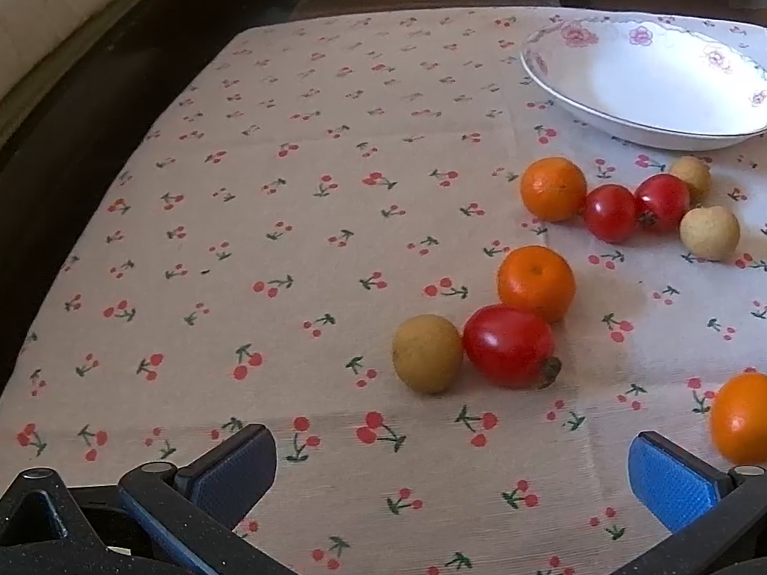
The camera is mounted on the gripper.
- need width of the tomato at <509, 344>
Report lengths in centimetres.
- About 3.8 cm.
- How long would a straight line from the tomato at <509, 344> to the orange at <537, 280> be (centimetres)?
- About 3.6 cm apart.
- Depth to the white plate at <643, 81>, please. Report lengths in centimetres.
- I'd estimate 37.6 cm.
